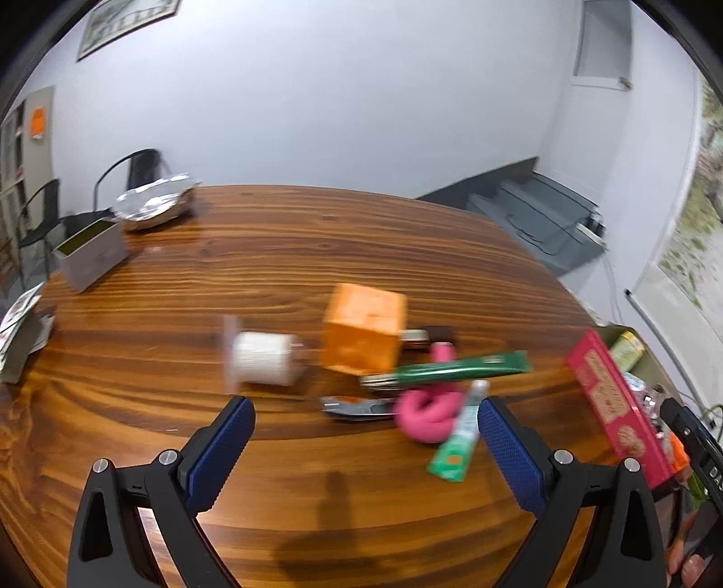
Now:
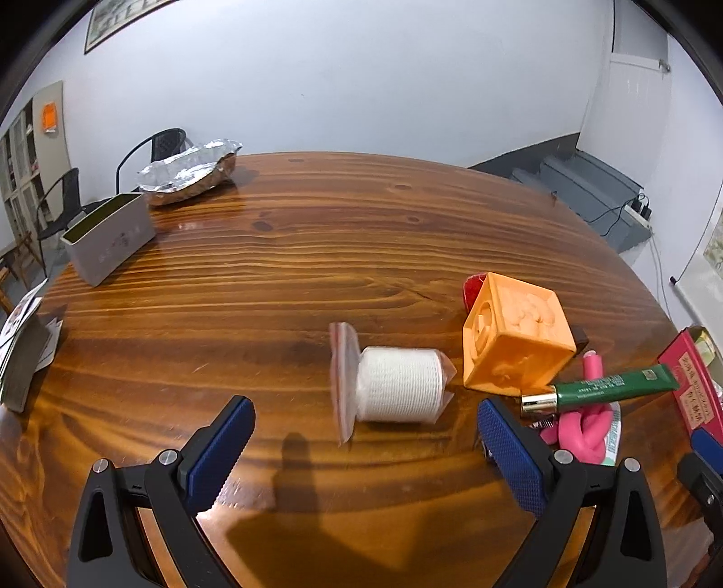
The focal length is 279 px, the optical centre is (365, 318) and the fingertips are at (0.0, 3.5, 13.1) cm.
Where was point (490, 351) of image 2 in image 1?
[331, 338]
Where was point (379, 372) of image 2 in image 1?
[246, 347]
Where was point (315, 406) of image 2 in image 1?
[217, 373]
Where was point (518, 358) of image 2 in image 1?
[355, 344]
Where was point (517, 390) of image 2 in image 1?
[367, 371]
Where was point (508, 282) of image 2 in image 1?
[358, 289]
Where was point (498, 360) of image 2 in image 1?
[340, 346]
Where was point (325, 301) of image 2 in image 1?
[235, 308]
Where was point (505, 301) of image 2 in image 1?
[347, 302]
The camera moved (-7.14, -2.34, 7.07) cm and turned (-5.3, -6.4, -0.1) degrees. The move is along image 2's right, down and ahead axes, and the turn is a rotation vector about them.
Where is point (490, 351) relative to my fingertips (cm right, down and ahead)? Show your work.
Match in image 1: (331, 338)
Lens distortion: too large to triangulate
Depth by eye ~ 13.9 cm
Right of the camera ~ 6.7 cm
Down from the camera ~ 1.8 cm
Offset = (right, down, depth) - fingertips = (6.7, 1.8, 13.9) - (0.0, 3.5, 13.1) = (6.7, -1.7, 0.8) cm
Is that point where the fingertips would close? no
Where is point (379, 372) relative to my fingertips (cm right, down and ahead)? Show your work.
Match in image 1: (246, 347)
Lens distortion: too large to triangulate
Depth by eye ~ 12.4 cm
Right of the camera = (x - centre x) * depth / focal length = (379 - 365) * 12.4 / 279 = 0.6 cm
Down from the camera = (y - centre y) * depth / focal length = (372 - 318) * 12.4 / 279 = 2.4 cm
Offset = (right, down, depth) - fingertips = (0.6, 2.4, 12.4) - (0.0, 3.5, 13.1) = (0.6, -1.1, -0.7) cm
Is that point where the fingertips would close? maybe
